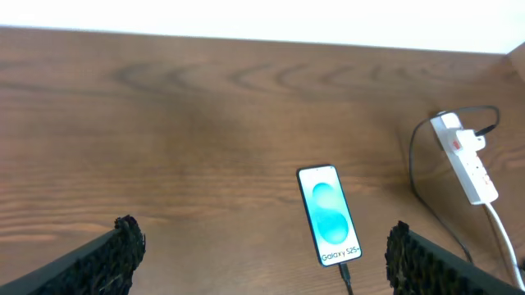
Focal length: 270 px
distance from fingertips to the phone at (334, 234) (inches):
14.5
